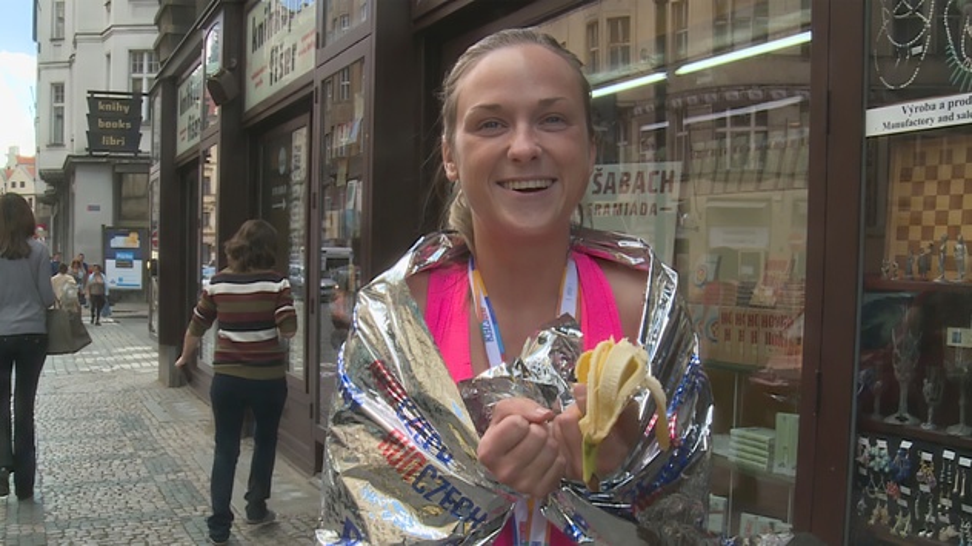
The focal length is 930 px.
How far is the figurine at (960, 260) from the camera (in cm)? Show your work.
Endpoints: (961, 234), (961, 281)
Real size ~ 13.9 cm
Apparent size = 281 - 234 = 47 px
Distance from the camera = focal length * real size / apparent size = 930 * 13.9 / 47 = 275.0 cm
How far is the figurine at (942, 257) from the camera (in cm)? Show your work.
Endpoints: (943, 234), (940, 281)
Real size ~ 13.9 cm
Apparent size = sqrt((943 - 940)**2 + (281 - 234)**2) = 47 px
Distance from the camera = focal length * real size / apparent size = 930 * 13.9 / 47 = 275.0 cm
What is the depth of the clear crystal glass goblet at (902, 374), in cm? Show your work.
Endpoints: (905, 322), (901, 424)
Real size ~ 31.0 cm
Apparent size = sqrt((905 - 901)**2 + (424 - 322)**2) = 102 px
Distance from the camera = focal length * real size / apparent size = 930 * 31.0 / 102 = 282.6 cm
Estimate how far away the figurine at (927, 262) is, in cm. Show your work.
Endpoints: (928, 242), (922, 278)
Real size ~ 11.2 cm
Apparent size = sqrt((928 - 922)**2 + (278 - 242)**2) = 36 px
Distance from the camera = focal length * real size / apparent size = 930 * 11.2 / 36 = 289.3 cm
